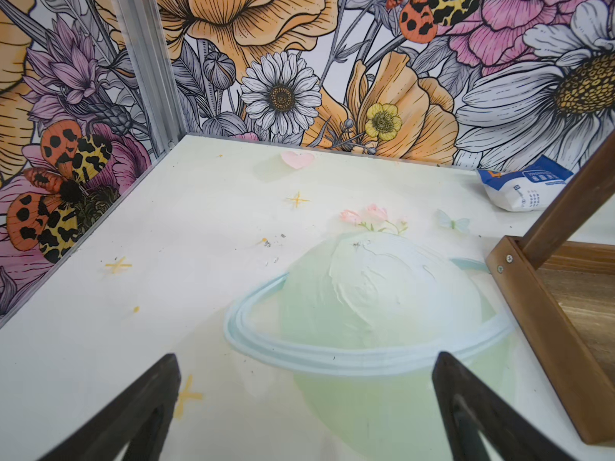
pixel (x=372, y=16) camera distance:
0.33 meters
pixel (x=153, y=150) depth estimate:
0.43 meters
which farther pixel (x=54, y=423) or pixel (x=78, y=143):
pixel (x=78, y=143)
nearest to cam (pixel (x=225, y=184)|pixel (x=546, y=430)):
pixel (x=546, y=430)
